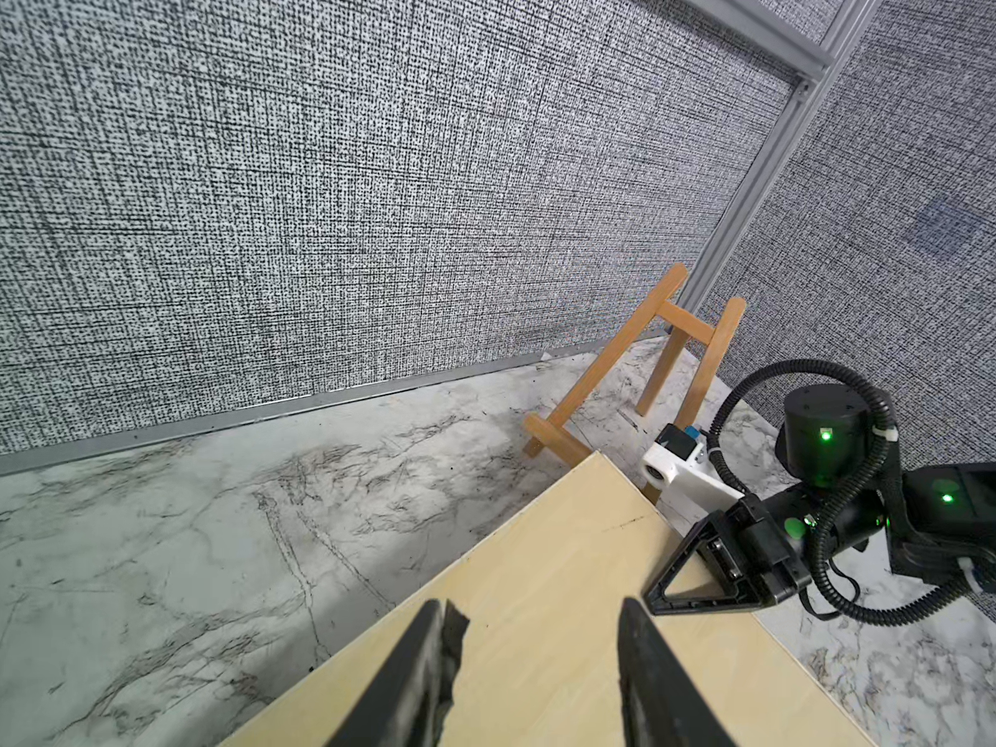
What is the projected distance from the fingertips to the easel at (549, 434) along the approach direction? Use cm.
34.7
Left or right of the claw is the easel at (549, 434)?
right
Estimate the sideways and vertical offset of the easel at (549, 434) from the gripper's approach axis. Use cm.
3.4 right; 18.7 down
